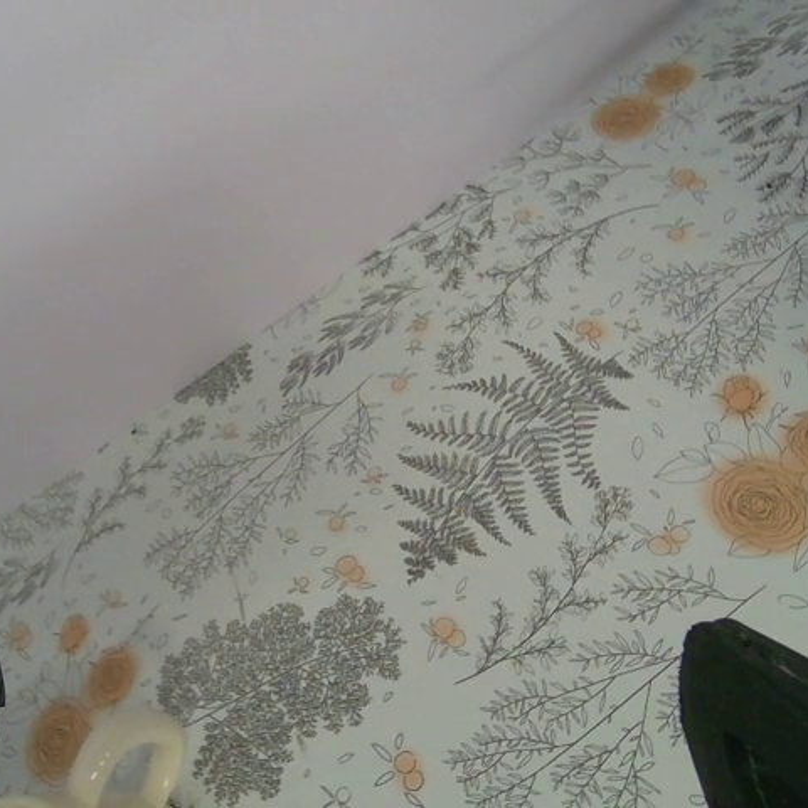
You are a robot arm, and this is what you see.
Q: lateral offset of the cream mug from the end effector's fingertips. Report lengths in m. left: 0.083 metres
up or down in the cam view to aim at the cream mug down
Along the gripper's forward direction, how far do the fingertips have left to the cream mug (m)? 0.144 metres
